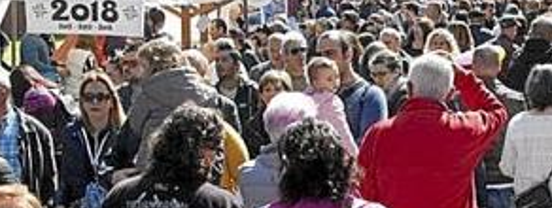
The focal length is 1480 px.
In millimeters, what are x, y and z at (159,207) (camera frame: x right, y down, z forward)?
(-395, 351, 5086)

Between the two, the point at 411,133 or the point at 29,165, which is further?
the point at 29,165

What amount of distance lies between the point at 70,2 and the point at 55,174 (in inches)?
166

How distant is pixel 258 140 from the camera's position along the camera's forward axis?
8494 mm

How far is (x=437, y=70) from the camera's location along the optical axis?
6.22 metres

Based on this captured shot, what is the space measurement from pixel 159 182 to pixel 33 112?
12.7ft

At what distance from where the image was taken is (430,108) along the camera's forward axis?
6.26 m

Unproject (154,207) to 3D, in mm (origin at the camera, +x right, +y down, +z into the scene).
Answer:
(-415, 351, 5092)

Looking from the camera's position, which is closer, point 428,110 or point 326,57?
point 428,110

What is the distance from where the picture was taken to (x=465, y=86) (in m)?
7.03

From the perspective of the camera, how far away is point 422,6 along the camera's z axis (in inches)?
830

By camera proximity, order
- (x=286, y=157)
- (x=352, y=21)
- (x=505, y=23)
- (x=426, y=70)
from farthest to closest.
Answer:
(x=352, y=21) > (x=505, y=23) > (x=426, y=70) > (x=286, y=157)

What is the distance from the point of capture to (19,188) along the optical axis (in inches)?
169

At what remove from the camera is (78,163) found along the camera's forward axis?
785 cm

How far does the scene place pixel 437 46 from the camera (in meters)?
10.1

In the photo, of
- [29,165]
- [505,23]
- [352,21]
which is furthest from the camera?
[352,21]

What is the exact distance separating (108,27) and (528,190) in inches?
212

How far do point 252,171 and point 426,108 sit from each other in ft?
2.68

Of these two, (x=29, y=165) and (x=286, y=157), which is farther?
(x=29, y=165)

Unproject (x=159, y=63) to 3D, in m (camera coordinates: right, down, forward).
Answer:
(-0.60, -0.21, 7.76)

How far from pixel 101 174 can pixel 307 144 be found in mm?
3456

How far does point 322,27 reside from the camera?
17507 mm

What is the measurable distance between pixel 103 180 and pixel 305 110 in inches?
90.6
